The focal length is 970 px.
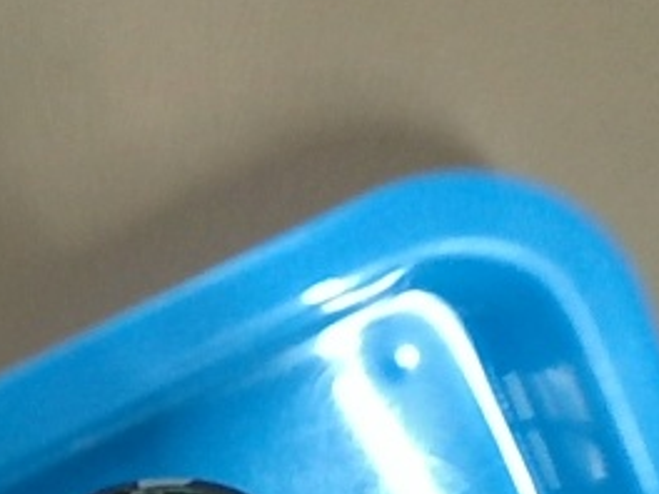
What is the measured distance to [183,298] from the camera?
15.7 cm

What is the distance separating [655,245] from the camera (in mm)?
207

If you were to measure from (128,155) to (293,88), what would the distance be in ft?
0.113

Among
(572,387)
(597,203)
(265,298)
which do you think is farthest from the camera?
(597,203)

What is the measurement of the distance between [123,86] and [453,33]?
0.213 ft

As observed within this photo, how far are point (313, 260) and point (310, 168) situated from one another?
0.117 ft

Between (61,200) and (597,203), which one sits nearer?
(61,200)

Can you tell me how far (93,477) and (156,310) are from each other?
4.9 cm

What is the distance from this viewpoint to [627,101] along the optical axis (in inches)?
8.00

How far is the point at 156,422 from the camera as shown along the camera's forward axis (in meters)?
0.187

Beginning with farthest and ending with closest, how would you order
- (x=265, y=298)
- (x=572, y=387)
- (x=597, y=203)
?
(x=597, y=203)
(x=572, y=387)
(x=265, y=298)

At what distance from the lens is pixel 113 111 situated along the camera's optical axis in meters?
0.183

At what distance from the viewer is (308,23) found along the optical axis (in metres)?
0.189

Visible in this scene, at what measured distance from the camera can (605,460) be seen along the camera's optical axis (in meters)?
0.184

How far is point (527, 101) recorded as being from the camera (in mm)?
199

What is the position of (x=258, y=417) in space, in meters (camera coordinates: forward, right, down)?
(0.191, -0.014, 0.034)

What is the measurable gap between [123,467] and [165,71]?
0.078 m

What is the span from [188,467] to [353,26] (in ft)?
0.302

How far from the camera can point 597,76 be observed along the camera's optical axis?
0.201 m

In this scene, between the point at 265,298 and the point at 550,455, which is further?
the point at 550,455

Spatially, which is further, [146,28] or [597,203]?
[597,203]

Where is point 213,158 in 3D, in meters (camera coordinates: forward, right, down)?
(0.188, -0.023, -0.017)

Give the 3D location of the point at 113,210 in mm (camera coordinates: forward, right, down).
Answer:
(185, -42, -7)
